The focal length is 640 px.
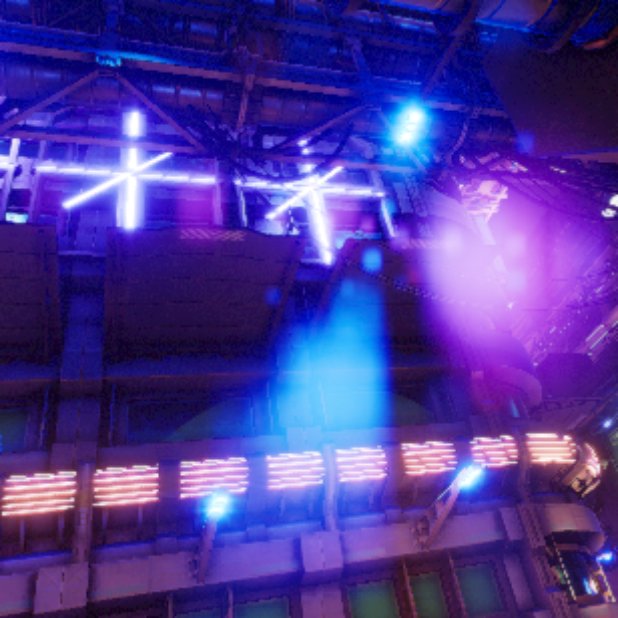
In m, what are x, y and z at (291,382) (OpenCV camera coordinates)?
(-0.33, 1.79, 17.17)

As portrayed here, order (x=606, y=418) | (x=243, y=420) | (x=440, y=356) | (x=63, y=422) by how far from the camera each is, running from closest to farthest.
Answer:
(x=63, y=422)
(x=243, y=420)
(x=440, y=356)
(x=606, y=418)

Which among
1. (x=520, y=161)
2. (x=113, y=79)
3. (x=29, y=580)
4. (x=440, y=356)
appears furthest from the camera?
(x=440, y=356)

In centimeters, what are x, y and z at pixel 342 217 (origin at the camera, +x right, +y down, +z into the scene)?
(121, -315, 2129)

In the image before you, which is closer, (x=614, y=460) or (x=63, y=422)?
(x=63, y=422)

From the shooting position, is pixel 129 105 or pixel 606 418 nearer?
pixel 129 105

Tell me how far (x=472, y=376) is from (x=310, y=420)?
478 centimetres

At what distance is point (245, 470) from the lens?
14778 millimetres

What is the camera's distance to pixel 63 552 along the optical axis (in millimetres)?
13998

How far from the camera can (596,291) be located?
241 feet

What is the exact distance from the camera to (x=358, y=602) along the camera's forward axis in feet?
49.0

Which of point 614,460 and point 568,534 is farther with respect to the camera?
point 614,460

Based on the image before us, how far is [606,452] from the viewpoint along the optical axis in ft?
148

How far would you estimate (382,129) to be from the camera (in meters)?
13.8

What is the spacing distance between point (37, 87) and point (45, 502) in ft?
26.0

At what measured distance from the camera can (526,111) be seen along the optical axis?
34.4ft

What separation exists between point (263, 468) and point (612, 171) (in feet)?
36.1

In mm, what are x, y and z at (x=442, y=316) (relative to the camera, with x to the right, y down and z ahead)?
(3793, 121, 17694)

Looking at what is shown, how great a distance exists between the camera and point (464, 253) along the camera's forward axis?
15456 millimetres

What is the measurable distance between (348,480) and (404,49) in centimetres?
1017

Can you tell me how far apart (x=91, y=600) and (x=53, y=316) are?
5813mm

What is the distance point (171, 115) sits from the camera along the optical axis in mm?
12509

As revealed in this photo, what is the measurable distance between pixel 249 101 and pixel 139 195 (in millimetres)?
7168
